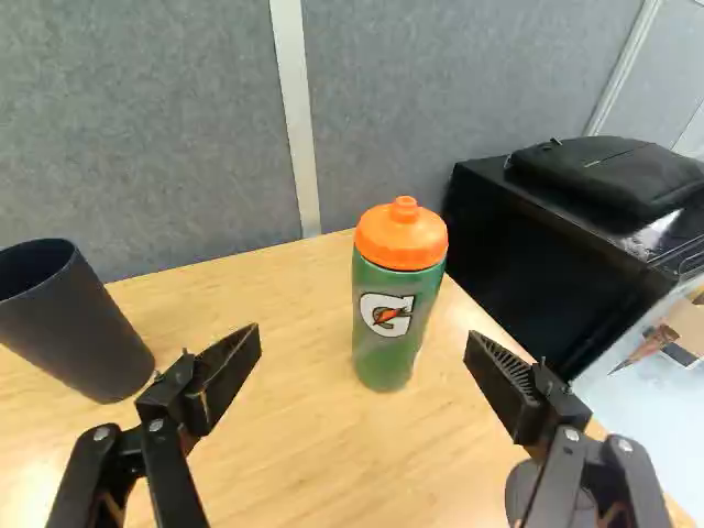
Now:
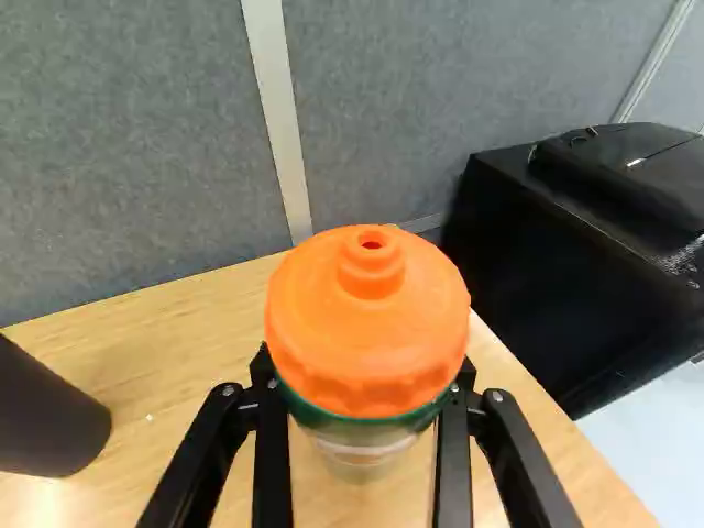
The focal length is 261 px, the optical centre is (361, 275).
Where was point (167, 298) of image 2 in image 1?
[198, 274]
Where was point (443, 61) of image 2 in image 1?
[430, 85]
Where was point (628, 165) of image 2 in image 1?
[587, 166]
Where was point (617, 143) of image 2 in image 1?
[578, 150]
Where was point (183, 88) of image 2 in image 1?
[226, 102]
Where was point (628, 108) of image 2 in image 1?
[596, 125]
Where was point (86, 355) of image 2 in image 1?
[130, 315]
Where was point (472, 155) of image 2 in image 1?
[457, 164]
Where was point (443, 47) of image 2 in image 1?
[429, 75]
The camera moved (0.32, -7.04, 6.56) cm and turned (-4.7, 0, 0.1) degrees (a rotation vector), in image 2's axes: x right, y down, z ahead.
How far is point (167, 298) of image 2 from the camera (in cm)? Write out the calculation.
Match in image 1: (198, 274)
Lens distortion: small
Without the rotation = (198, 274) rotated by (4.7, 0, -0.1) degrees = (197, 253)
Disparity in y = 253 - 298 = -45 px
Pixels from centre = 253 - 275 = -22 px
Depth = (focal length · move down - pixels from centre · move ahead) / disparity = (261 · (-7.04) - (-22) · 6.56) / (-45) = (-1837.44 - (-144.32)) / (-45) = -1693.12 / (-45) = 37.6 cm
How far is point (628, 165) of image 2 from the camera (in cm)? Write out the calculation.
Match in image 1: (587, 166)
Lens distortion: too large to triangulate
Estimated depth ≈ 38.3 cm
